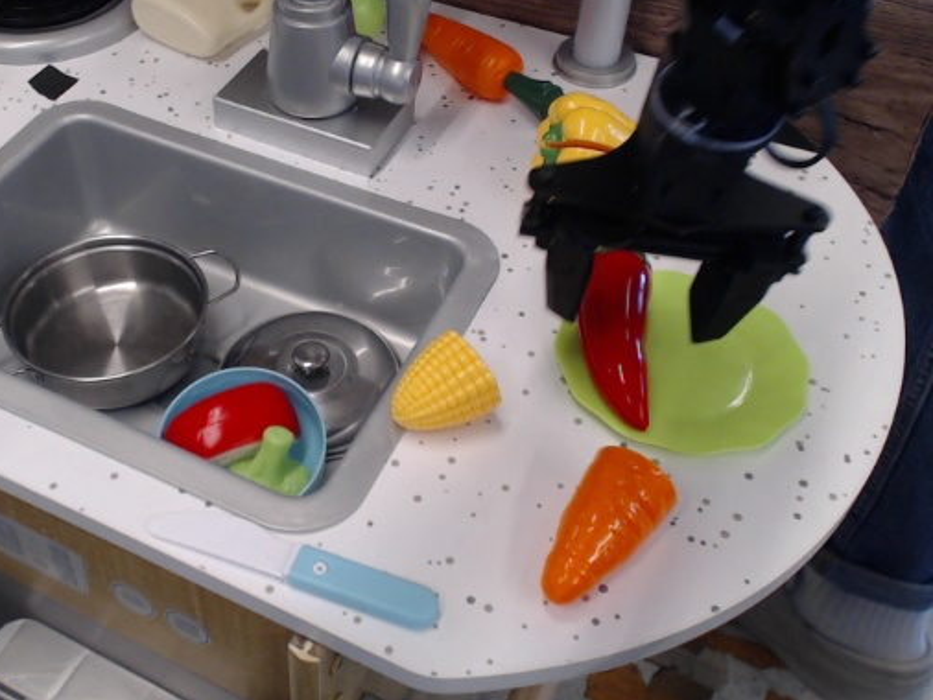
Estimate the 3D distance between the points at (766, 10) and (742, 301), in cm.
11.8
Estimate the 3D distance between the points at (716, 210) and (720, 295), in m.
0.047
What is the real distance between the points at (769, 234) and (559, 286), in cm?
7.5
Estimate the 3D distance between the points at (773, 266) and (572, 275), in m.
0.068
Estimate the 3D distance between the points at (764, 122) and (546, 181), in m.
0.074
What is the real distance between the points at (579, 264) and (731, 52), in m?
0.101
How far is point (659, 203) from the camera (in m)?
0.374
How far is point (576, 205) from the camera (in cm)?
39.6
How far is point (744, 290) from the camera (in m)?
0.398
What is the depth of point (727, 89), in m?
0.330
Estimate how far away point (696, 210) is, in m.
0.374
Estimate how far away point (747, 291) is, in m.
0.398
